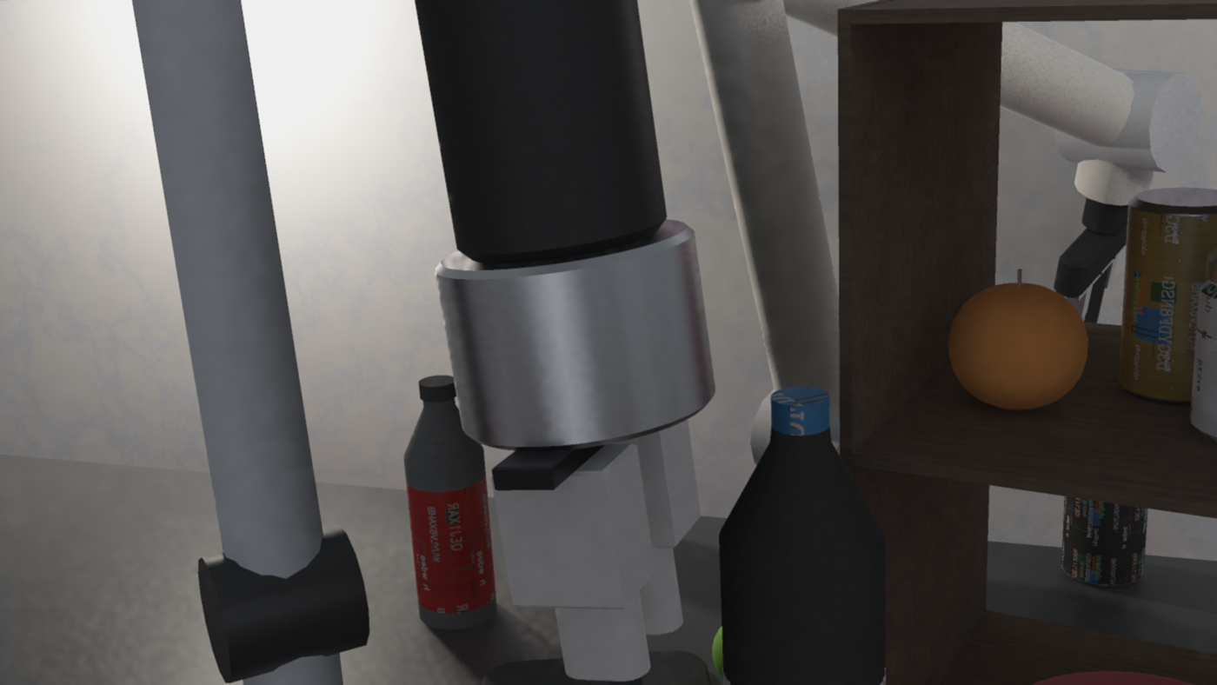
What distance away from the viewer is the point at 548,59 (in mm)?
326

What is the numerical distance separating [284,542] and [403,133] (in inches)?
37.25

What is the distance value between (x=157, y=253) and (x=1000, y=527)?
1.110 m

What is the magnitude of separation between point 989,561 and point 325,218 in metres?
0.921

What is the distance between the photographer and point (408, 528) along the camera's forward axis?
1351 millimetres

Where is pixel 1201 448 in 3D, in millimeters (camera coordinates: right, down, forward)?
(329, 59, 776)

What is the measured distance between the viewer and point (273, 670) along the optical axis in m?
0.807

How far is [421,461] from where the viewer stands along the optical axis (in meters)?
1.115

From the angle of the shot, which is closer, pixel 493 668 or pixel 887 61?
pixel 887 61

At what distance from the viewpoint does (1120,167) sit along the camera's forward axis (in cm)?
125.4

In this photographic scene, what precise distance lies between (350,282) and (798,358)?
0.792 metres

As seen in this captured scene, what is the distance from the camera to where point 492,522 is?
135.4 centimetres

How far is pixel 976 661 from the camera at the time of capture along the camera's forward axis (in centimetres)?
104.5

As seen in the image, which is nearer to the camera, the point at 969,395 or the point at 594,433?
the point at 594,433

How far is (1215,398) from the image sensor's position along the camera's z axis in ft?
2.529

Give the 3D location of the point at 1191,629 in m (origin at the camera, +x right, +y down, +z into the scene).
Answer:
(0.453, 0.223, 1.089)

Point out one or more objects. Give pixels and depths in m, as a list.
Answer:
- can [1164,290]: 0.824 m

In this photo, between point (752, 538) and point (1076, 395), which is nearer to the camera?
point (752, 538)
